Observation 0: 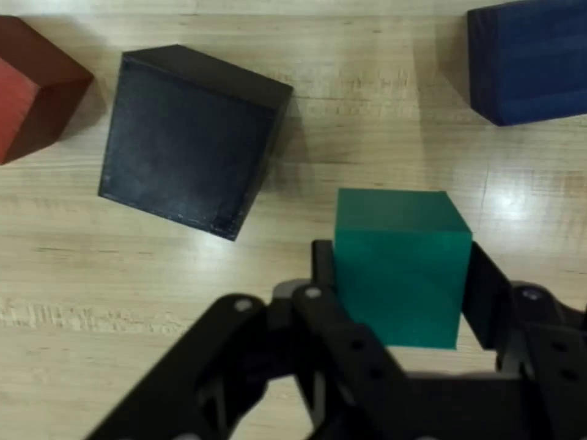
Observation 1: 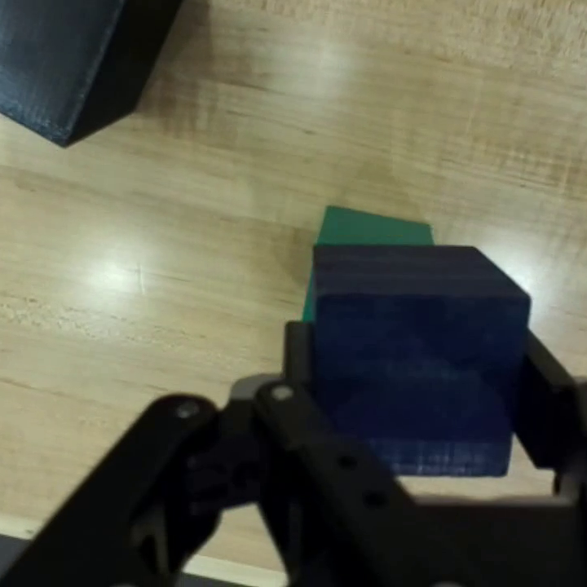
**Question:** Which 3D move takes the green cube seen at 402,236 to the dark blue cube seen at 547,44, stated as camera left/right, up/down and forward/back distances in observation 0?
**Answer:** 0.066 m to the right, 0.077 m up, 0.038 m forward

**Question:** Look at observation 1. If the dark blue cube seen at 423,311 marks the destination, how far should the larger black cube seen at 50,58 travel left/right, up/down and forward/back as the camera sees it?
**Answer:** 0.100 m to the right, 0.071 m down, 0.030 m back

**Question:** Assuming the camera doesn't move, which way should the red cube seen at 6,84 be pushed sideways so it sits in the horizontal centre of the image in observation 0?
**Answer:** right

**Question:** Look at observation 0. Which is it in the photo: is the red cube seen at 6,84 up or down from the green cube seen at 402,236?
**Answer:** up

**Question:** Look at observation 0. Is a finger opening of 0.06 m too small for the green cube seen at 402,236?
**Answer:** nope

